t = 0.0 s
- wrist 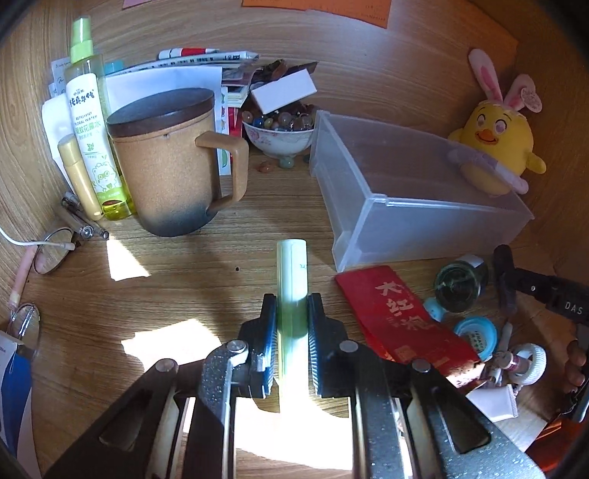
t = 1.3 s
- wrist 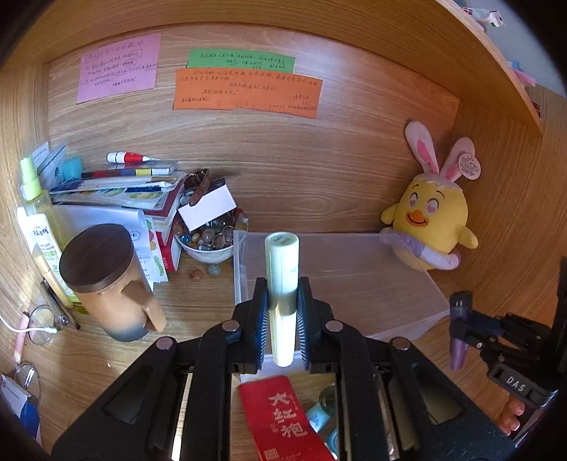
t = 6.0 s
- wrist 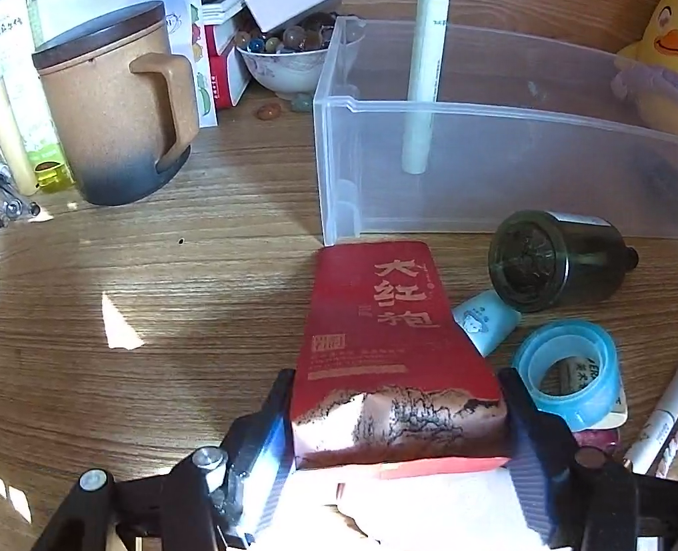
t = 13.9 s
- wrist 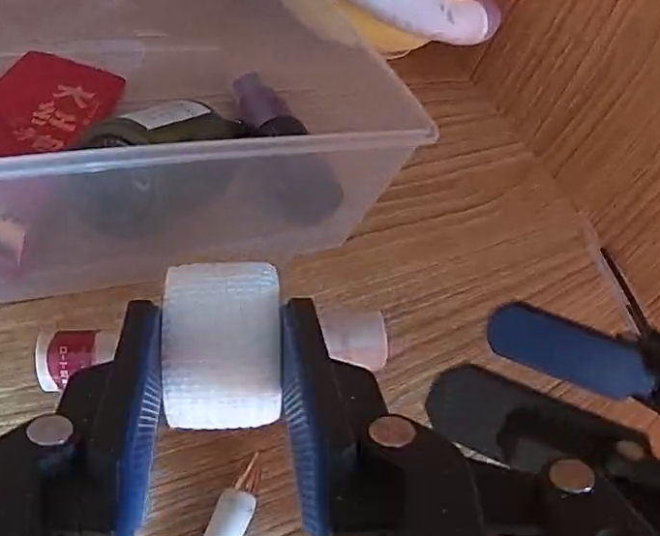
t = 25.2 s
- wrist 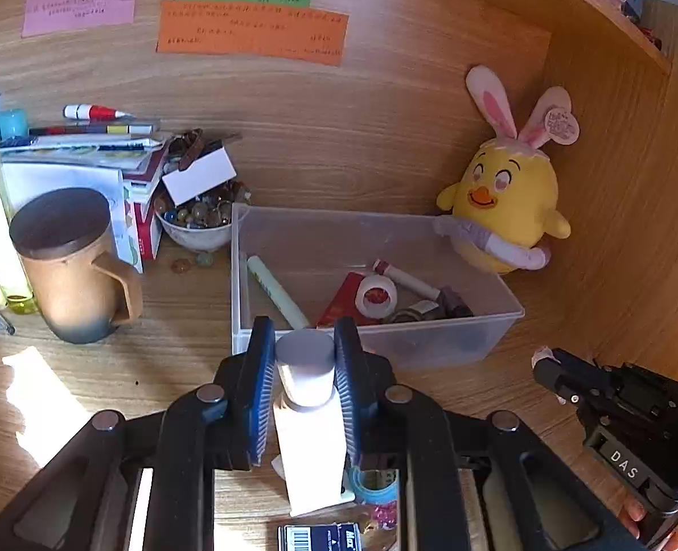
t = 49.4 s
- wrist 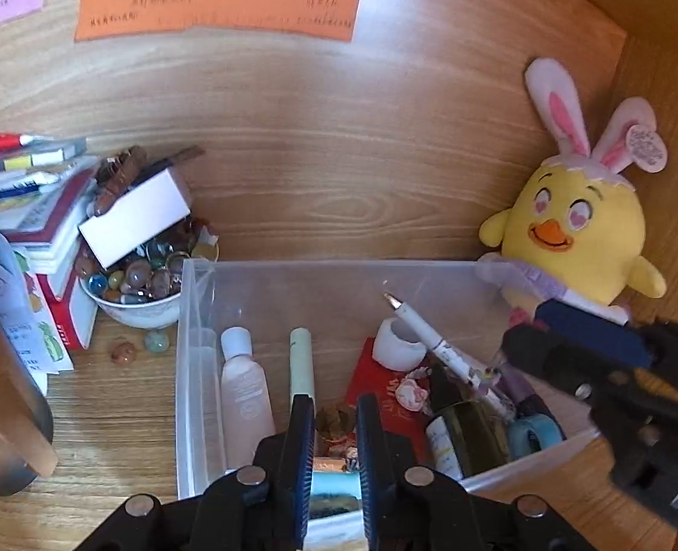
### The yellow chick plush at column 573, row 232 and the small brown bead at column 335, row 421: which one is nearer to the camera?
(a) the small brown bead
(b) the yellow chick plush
a

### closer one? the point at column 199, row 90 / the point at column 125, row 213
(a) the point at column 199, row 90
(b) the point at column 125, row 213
b

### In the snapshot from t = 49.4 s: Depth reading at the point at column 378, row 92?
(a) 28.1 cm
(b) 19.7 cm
a

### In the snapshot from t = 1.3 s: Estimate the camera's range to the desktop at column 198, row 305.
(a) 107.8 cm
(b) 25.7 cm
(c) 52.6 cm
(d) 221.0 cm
b

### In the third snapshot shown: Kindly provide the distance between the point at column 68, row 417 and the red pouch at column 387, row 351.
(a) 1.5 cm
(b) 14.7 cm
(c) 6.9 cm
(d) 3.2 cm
b

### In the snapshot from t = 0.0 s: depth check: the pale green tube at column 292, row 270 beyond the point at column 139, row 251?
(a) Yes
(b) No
b

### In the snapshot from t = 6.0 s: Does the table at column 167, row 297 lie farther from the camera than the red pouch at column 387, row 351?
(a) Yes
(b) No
a

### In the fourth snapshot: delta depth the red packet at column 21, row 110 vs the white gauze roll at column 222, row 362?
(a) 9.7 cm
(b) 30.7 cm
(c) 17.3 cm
a

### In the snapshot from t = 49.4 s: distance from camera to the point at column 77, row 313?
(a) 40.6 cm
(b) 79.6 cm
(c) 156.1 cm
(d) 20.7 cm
d

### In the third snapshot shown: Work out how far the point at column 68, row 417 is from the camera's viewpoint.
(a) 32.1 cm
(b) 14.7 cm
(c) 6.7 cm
b

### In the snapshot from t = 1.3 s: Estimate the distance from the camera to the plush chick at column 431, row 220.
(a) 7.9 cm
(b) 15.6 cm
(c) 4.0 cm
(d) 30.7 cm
d

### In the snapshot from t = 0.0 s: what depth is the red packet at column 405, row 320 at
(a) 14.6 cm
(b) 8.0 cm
a

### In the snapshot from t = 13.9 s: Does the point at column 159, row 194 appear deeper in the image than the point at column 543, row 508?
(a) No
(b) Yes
b

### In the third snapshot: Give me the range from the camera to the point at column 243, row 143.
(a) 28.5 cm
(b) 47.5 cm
a

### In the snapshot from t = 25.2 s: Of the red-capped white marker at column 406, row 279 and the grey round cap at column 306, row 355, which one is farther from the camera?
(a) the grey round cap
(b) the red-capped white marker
b

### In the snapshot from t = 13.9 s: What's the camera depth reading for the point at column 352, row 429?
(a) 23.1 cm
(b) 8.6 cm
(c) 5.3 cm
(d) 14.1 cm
b

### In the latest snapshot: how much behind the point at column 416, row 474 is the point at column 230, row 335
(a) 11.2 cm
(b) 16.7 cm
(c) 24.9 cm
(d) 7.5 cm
b

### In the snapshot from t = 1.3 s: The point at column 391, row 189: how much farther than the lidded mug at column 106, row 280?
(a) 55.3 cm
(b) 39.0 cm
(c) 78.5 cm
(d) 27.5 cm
d

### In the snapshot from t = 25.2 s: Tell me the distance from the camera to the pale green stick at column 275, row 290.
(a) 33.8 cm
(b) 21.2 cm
a

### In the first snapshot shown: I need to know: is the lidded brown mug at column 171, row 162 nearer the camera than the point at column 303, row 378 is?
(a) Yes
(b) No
b

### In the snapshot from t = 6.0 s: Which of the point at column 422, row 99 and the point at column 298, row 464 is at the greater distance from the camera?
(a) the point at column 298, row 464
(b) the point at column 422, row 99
b

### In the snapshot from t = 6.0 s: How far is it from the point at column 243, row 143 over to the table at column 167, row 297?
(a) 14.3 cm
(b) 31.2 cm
a

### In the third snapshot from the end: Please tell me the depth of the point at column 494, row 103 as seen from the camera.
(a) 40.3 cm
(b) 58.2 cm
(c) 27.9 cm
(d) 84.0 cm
a

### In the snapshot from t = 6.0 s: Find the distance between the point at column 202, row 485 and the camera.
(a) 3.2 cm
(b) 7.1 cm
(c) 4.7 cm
b

